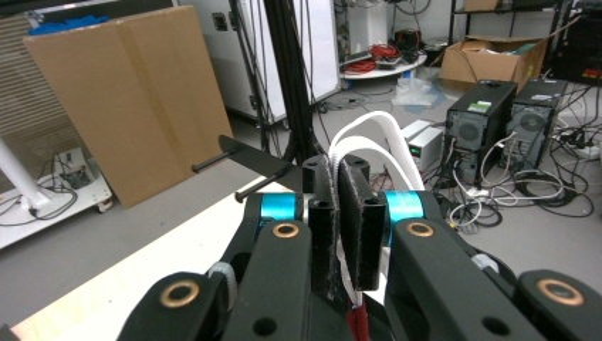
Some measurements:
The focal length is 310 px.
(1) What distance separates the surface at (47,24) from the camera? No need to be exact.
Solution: about 5 feet
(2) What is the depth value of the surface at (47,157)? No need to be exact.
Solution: about 6 feet
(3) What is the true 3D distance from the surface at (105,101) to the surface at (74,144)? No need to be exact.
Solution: about 3 feet
